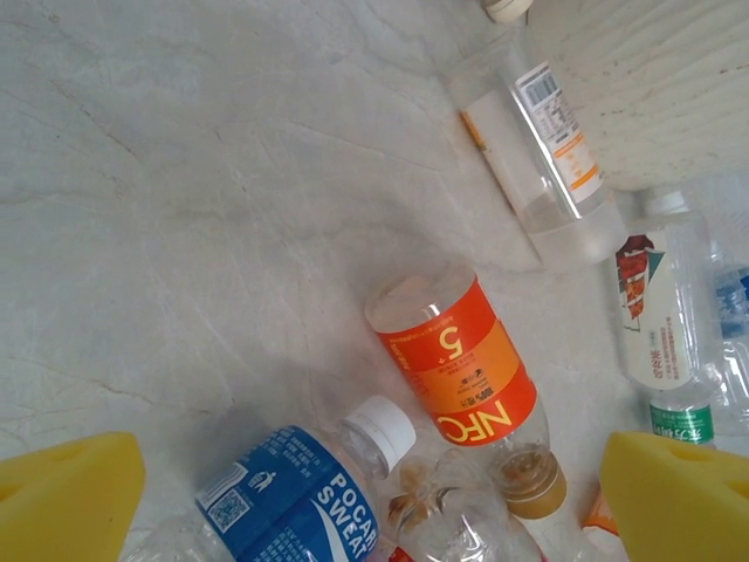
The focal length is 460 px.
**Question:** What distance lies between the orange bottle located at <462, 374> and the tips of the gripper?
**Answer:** The orange bottle located at <462, 374> is located 130 millimeters from the end effector's fingertips.

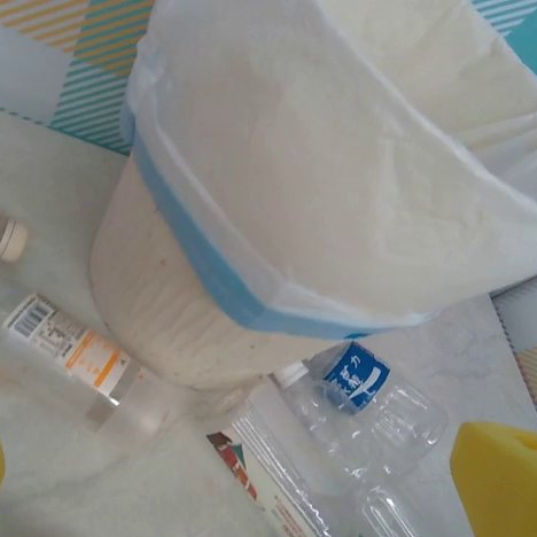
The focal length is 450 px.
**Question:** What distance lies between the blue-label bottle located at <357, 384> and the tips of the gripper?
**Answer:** The blue-label bottle located at <357, 384> is located 377 millimeters from the end effector's fingertips.

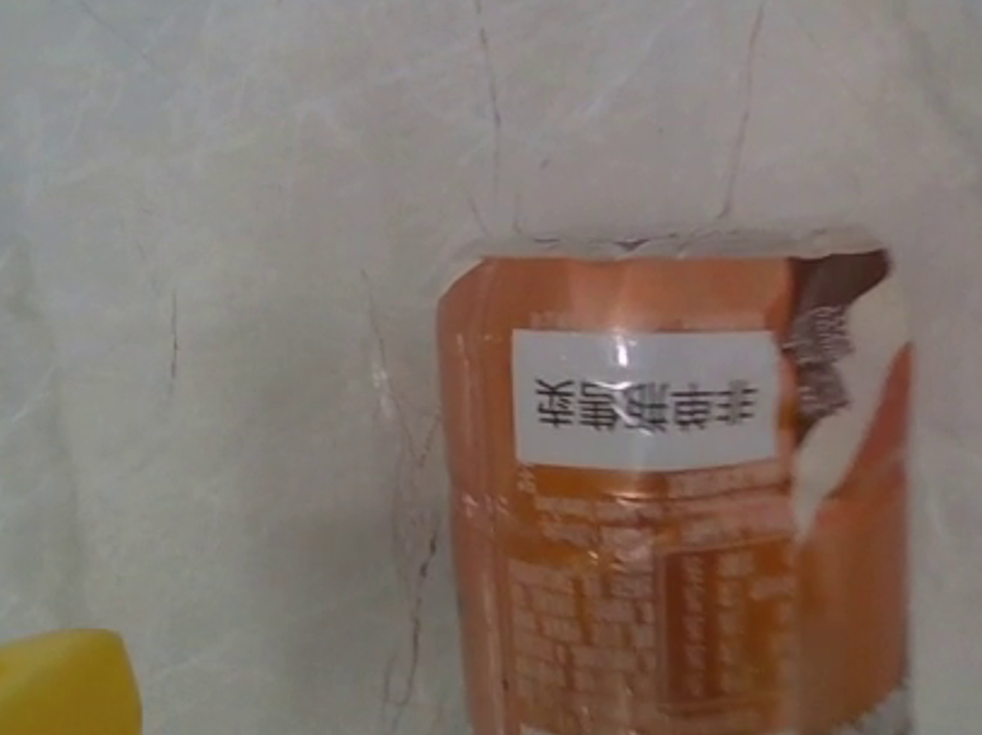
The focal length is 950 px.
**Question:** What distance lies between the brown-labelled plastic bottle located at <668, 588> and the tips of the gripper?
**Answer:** The brown-labelled plastic bottle located at <668, 588> is located 11 millimeters from the end effector's fingertips.

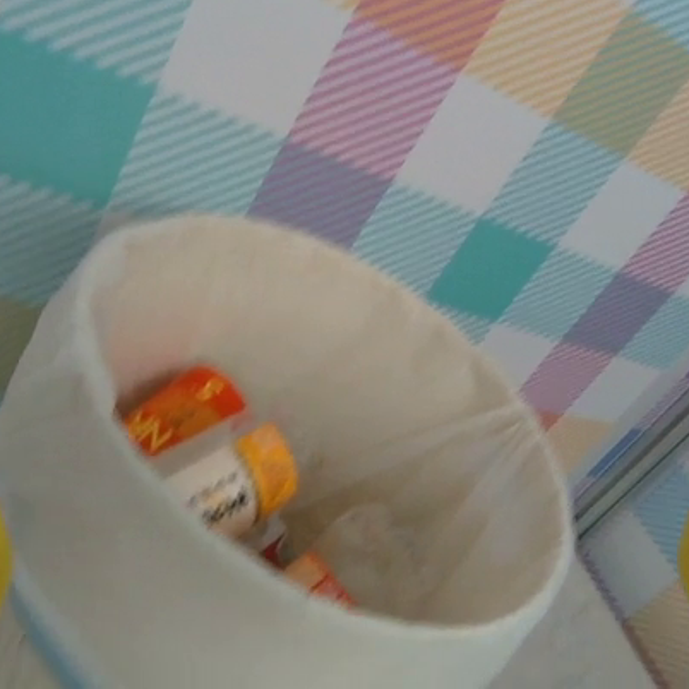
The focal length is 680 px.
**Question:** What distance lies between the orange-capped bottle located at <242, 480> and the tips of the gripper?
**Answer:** The orange-capped bottle located at <242, 480> is located 264 millimeters from the end effector's fingertips.

